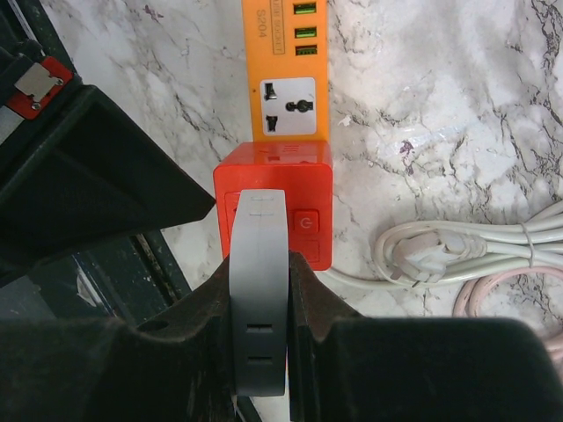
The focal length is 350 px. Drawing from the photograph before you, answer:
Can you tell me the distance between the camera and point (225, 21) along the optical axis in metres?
0.232

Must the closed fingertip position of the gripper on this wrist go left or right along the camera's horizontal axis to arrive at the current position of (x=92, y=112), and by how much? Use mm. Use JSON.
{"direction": "left", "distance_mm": 60}

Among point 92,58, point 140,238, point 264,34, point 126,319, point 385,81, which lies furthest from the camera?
point 126,319

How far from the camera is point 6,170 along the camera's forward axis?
10.5 centimetres

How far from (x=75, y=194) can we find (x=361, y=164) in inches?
7.26

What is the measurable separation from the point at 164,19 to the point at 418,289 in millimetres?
276

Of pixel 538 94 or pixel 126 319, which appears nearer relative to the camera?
pixel 538 94

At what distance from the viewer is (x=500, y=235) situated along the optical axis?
0.227 metres

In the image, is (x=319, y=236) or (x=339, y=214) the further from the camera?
(x=339, y=214)

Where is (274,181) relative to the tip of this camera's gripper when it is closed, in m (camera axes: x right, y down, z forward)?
(0.001, -0.035, 0.019)

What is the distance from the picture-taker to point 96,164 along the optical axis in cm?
12.7

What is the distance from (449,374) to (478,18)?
0.807 ft

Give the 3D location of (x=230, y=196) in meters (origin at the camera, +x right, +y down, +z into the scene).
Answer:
(-0.027, -0.008, 0.172)

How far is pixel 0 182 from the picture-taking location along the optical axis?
0.103 m

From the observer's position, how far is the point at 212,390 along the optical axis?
0.271 feet

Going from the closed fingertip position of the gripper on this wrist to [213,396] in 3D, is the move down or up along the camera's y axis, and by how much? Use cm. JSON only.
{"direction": "down", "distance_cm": 2.5}

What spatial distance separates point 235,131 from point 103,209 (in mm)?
140

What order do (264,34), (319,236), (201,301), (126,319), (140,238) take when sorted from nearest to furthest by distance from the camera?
1. (201,301)
2. (319,236)
3. (264,34)
4. (140,238)
5. (126,319)

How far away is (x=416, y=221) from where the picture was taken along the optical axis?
0.250 meters

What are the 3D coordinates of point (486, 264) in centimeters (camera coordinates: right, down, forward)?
(13.8, 3.5, 23.3)

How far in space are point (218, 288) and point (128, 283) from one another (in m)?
0.258

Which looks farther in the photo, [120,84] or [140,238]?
[140,238]

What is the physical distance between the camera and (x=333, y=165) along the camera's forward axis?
0.831ft

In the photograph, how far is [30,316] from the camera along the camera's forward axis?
0.352m

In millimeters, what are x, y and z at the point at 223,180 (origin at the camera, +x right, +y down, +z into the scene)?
(-30, -16, 171)

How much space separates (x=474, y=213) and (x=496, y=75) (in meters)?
0.094

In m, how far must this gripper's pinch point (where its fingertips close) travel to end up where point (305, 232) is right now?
0.033
